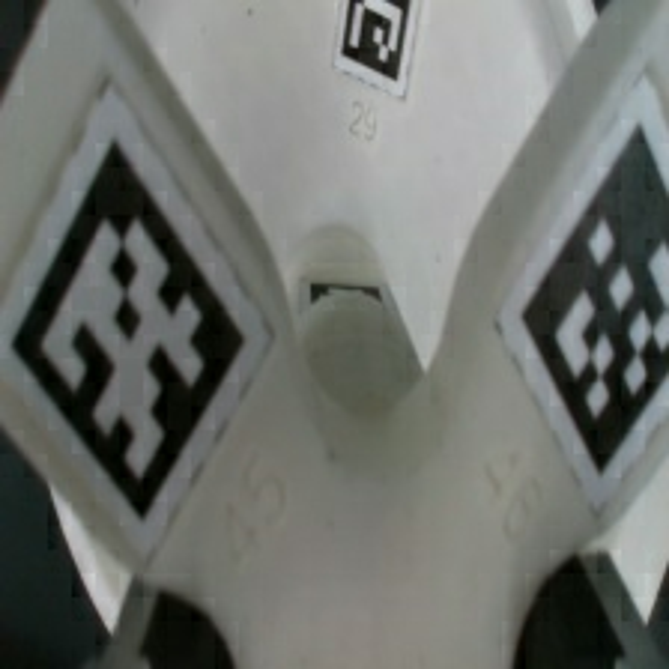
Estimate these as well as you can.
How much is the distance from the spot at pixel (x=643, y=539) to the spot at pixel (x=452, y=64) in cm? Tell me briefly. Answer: Around 11.3cm.
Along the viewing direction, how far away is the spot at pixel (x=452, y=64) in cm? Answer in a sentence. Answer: I'd say 16.0cm.
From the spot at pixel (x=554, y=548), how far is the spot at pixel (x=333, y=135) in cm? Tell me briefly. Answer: ~11.3cm
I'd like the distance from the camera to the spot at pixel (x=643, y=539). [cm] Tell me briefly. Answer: 16.3cm from the camera.
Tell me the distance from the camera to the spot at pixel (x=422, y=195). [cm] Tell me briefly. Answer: Close to 16.7cm.
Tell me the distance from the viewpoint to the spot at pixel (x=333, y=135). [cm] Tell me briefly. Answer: Around 16.2cm.
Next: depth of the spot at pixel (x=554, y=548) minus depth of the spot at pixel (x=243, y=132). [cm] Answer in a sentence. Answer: I'd say -9.1cm.
